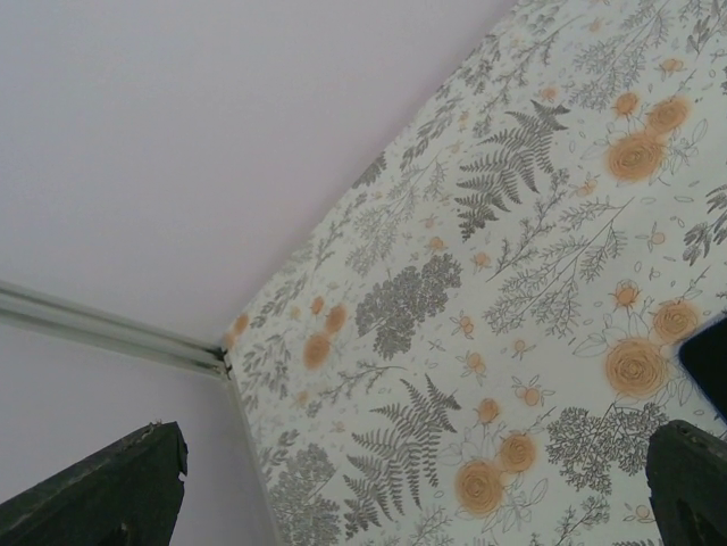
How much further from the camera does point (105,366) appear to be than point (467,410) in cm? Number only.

17.2

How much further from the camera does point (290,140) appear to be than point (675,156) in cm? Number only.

19.4

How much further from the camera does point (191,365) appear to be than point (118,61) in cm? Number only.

22.8

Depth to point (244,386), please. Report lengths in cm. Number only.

60.8

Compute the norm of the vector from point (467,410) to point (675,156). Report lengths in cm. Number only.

25.8

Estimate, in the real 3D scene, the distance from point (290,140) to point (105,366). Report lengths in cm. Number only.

32.5

